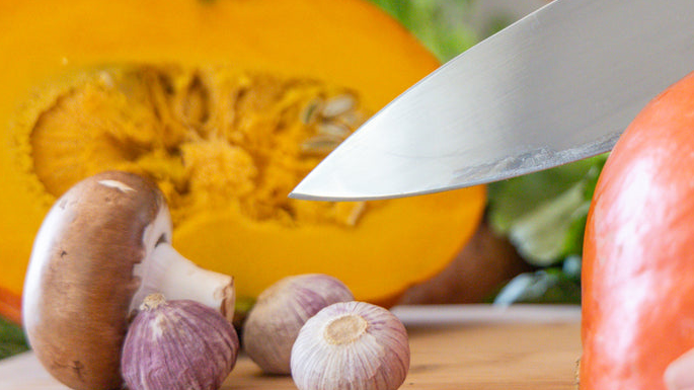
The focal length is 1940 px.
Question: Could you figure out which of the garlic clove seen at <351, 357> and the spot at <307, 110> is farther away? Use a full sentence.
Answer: Between the garlic clove seen at <351, 357> and the spot at <307, 110>, the more distant from the lens is the spot at <307, 110>.

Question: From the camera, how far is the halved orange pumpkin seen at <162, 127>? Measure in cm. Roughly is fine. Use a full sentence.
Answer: The halved orange pumpkin seen at <162, 127> appears at a camera distance of 63 cm.

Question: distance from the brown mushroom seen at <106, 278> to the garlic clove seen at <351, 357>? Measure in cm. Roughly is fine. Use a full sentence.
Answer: As the crow flies, the brown mushroom seen at <106, 278> to the garlic clove seen at <351, 357> is 7 cm.

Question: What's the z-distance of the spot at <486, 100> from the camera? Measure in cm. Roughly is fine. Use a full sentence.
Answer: The spot at <486, 100> is at a depth of 59 cm.

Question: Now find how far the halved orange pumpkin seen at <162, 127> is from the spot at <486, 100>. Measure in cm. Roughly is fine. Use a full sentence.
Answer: From the spot at <486, 100> to the halved orange pumpkin seen at <162, 127> it is 12 cm.

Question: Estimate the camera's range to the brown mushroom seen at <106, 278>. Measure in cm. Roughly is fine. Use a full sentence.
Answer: The brown mushroom seen at <106, 278> appears at a camera distance of 55 cm.

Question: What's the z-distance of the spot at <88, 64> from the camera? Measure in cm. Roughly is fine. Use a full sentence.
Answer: The camera is separated from the spot at <88, 64> by 62 cm.

